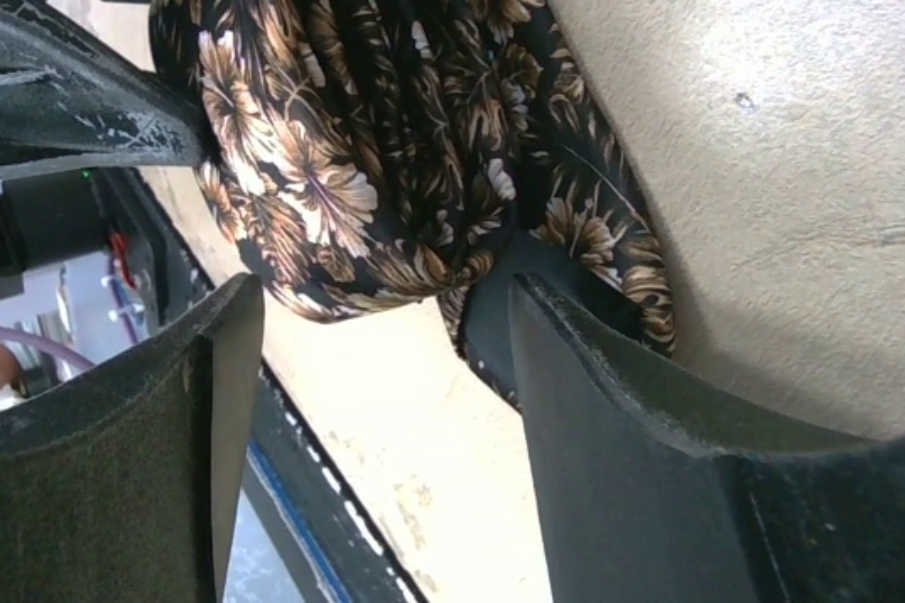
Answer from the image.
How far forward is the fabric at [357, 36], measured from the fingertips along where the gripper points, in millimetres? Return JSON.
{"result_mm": 26}
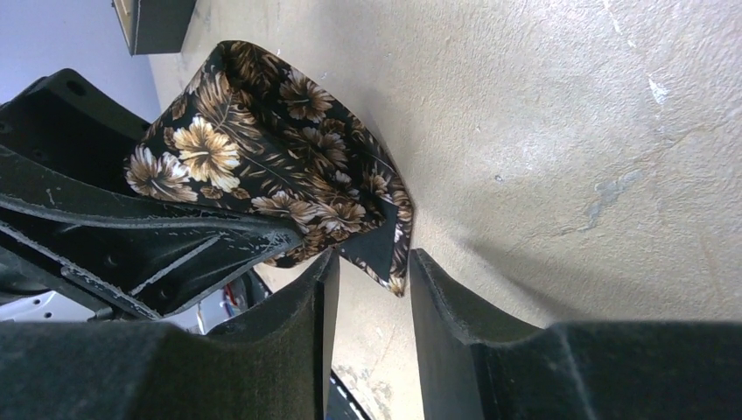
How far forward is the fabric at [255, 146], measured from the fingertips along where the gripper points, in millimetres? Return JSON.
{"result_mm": 27}
